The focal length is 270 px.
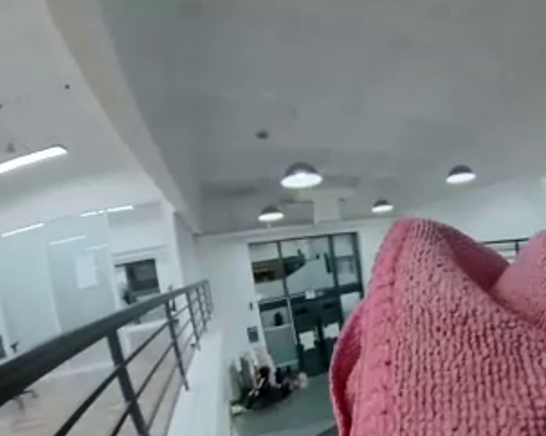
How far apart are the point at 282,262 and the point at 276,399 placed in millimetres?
4047

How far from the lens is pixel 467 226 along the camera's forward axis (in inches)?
225.40

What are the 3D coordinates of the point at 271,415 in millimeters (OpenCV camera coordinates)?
(-370, 4931, 6001)

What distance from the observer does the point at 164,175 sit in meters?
3.08

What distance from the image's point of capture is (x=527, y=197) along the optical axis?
420.6 cm

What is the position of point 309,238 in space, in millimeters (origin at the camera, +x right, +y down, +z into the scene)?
(1120, 641, 8782)

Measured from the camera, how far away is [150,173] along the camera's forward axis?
9.657 ft

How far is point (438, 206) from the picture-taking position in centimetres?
675.5

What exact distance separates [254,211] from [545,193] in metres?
7.22

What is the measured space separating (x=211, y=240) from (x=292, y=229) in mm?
2321

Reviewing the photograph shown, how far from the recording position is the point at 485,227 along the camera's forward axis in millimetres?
5188

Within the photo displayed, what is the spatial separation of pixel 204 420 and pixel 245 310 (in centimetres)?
608.9

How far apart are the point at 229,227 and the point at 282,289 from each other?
236.8 cm

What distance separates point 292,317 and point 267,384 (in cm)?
215.6

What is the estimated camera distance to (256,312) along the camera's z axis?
7.73 meters

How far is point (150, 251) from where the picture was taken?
7277 millimetres

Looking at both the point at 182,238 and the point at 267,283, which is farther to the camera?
the point at 267,283

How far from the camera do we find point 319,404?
6.03 m

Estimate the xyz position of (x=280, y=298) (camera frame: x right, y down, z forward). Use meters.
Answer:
(0.146, 2.388, 8.174)
